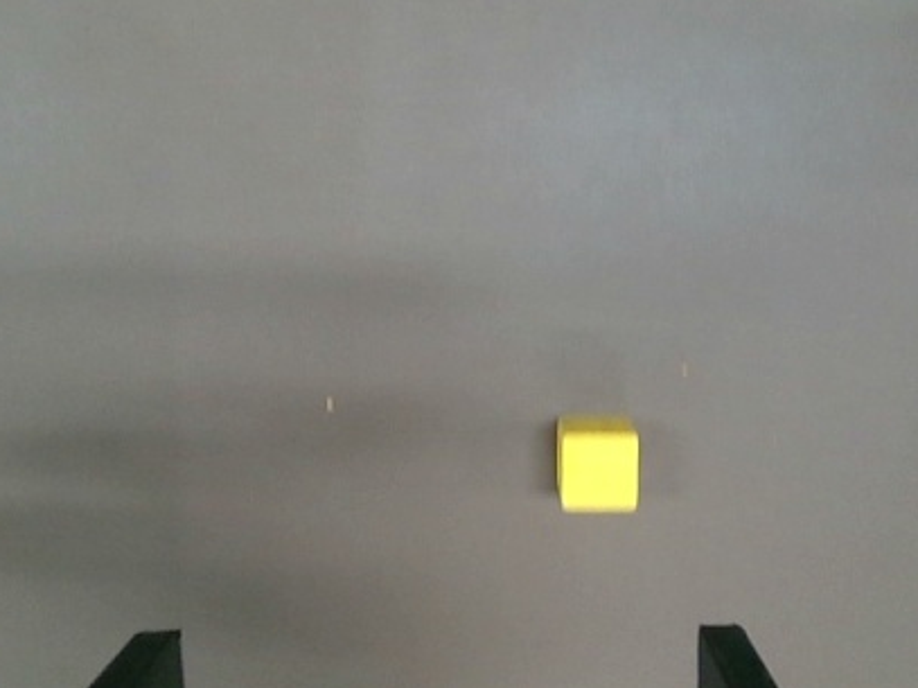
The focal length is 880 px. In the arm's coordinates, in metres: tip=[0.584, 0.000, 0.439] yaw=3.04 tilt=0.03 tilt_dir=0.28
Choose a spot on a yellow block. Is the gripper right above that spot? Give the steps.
Yellow block: at (596, 445)
Spot straight below the gripper: (497, 330)
Gap right in the picture ≈ 0.064 m
Gap up in the picture ≈ -0.070 m
Picture right, in the arm's axes = (cos(yaw), sin(yaw)) = (cos(3.04), sin(3.04)) = (-0.995, 0.101)
Picture up, in the arm's axes = (-sin(yaw), cos(yaw)) = (-0.101, -0.995)
Move = gap right · picture right + gap up · picture up = 0.064 · (-0.995, 0.101) + (-0.070) · (-0.101, -0.995) = (-0.057, 0.076) m
Goal = tip + move = (0.584, 0.000) + (-0.057, 0.076) = (0.527, 0.076) m
Distance to move = √((-0.057)² + 0.076²) = 0.095 m
Lined up (within 0.02 m)? 0.095 ≥ 0.02, so no
